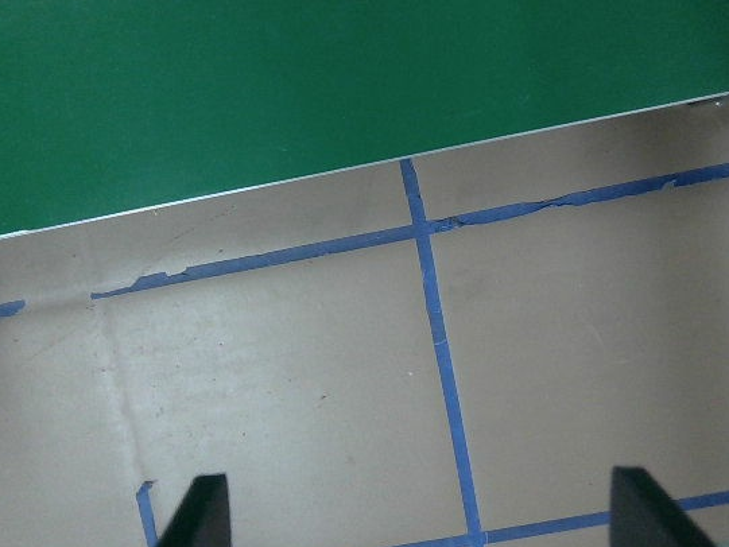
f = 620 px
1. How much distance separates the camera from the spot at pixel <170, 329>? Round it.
19 inches.
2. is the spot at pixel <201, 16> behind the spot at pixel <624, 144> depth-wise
No.
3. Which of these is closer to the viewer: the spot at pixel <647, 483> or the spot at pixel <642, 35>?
The spot at pixel <647, 483>.
